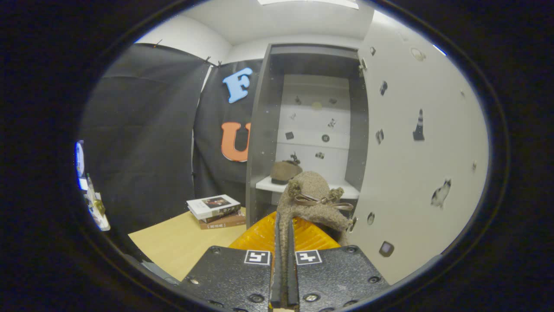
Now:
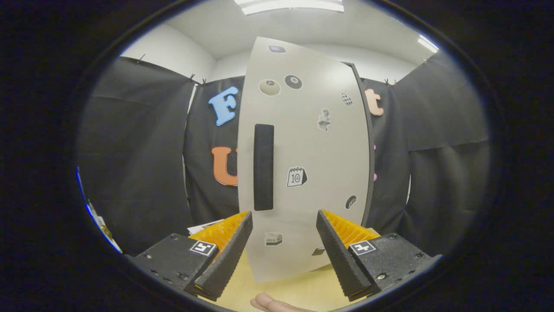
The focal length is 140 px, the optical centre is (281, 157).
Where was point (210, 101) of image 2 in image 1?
[224, 80]
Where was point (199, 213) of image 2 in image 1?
[202, 188]
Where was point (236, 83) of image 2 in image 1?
[251, 65]
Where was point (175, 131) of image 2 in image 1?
[187, 107]
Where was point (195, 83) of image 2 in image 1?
[211, 64]
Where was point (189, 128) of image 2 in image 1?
[202, 105]
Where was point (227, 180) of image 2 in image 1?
[234, 156]
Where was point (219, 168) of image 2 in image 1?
[227, 143]
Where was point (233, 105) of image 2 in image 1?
[246, 84]
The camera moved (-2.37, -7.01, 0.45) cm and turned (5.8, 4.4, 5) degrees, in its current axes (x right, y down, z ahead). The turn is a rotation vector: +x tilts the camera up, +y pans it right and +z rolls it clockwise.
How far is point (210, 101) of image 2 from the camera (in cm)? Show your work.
Same point in image 1: (224, 80)
Lens distortion: too large to triangulate
Estimated depth ≈ 98.0 cm
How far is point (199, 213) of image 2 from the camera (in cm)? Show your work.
Same point in image 1: (202, 188)
Lens distortion: too large to triangulate
Estimated depth ≈ 87.6 cm
